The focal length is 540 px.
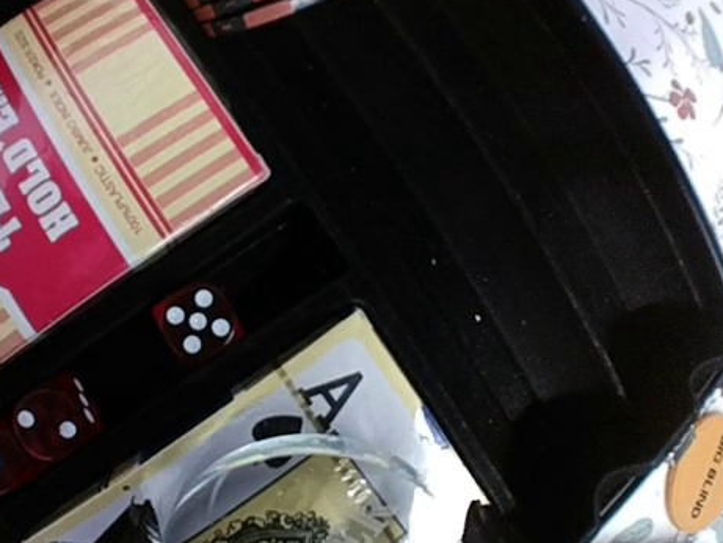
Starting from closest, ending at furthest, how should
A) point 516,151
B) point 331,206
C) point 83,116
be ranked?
point 83,116 < point 331,206 < point 516,151

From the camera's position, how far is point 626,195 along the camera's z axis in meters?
0.145

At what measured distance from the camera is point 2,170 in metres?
0.091

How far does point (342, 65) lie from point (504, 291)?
73 millimetres

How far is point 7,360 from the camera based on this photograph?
91mm

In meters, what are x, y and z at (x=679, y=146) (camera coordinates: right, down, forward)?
(0.126, -0.048, 0.182)

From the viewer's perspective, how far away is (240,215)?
0.111 metres

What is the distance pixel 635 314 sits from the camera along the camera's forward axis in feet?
0.501

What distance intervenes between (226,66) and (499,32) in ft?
0.270

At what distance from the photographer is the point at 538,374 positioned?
0.143 meters

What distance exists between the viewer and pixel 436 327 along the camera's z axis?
134mm

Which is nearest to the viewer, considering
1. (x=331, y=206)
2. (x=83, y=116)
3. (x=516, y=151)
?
(x=83, y=116)

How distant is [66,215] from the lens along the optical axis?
0.095 metres

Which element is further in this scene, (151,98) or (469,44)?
(469,44)

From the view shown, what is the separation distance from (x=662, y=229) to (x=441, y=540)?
0.352 feet

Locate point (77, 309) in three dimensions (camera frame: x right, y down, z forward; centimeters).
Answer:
(-5.7, 0.8, 9.7)

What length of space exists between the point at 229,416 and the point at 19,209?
0.197ft

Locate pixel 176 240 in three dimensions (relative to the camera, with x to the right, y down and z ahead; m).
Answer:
(-0.038, -0.006, 0.104)

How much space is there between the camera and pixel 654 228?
145mm

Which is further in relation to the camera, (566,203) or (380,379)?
(566,203)

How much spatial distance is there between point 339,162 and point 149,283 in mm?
55

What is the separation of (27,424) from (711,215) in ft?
0.775

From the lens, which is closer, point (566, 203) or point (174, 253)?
point (174, 253)
